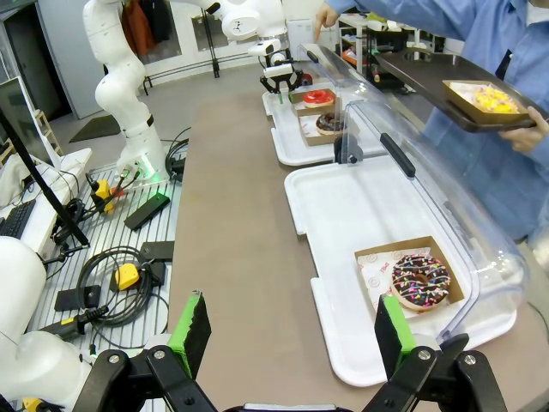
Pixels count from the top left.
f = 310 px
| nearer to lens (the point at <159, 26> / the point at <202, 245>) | The point at <202, 245> |
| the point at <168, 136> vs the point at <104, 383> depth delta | 2.62 m |
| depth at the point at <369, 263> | 0.49 m |
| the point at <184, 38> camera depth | 3.58 m |
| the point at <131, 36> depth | 3.27 m |
